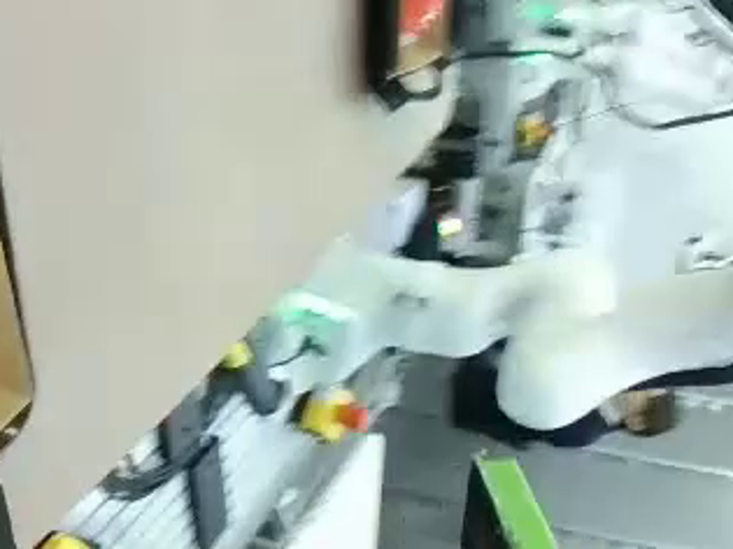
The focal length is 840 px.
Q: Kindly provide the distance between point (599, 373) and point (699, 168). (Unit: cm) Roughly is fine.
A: 314
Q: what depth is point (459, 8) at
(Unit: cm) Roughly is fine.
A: 94
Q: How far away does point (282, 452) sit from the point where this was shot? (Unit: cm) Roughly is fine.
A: 117
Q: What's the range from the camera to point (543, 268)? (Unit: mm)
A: 1040
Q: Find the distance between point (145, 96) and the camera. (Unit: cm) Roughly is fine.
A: 45
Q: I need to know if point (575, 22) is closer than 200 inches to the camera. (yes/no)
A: yes
